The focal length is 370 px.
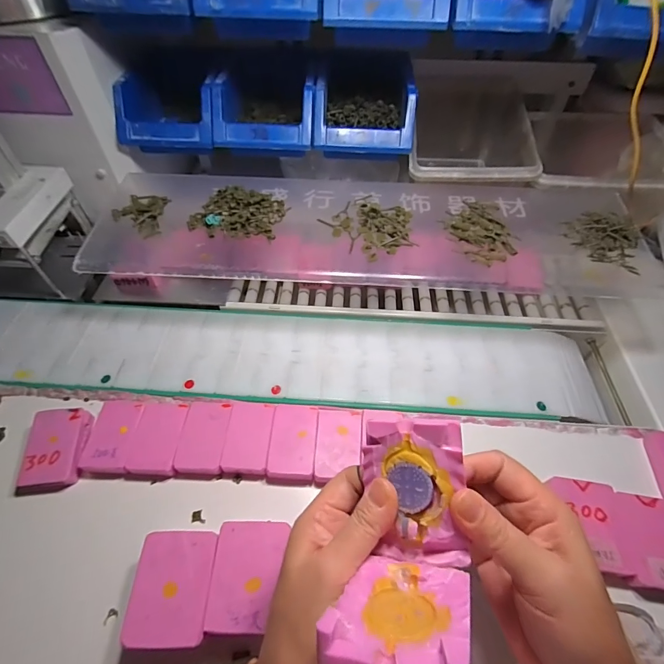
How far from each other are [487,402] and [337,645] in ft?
1.014

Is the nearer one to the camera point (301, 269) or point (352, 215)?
point (352, 215)

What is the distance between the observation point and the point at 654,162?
1.694 ft

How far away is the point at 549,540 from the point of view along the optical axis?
20.6 centimetres

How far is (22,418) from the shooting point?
39.2cm

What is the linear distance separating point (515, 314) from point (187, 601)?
1.536 feet

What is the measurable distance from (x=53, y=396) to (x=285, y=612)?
1.188ft

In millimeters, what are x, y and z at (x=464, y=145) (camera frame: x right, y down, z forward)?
(225, -315, 633)

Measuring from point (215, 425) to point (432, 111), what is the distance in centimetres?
60.7

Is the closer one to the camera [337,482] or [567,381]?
[337,482]

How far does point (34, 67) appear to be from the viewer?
41.5 cm

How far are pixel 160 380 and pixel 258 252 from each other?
214 millimetres

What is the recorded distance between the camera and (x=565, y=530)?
0.669 feet

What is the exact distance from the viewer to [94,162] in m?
0.495

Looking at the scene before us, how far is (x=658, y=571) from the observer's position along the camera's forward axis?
0.303 m

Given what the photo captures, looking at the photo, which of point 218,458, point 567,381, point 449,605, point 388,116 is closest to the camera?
point 449,605

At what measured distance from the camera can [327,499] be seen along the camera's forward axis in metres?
0.242

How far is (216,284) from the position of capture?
0.512 meters

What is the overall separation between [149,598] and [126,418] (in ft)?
0.547

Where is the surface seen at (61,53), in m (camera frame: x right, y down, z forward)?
(-0.293, -0.300, 0.404)

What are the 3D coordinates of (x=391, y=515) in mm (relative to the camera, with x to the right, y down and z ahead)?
(34, 105, 213)

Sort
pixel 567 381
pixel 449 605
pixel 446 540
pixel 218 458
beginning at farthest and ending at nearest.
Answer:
1. pixel 567 381
2. pixel 218 458
3. pixel 446 540
4. pixel 449 605

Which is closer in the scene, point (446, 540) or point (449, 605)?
point (449, 605)
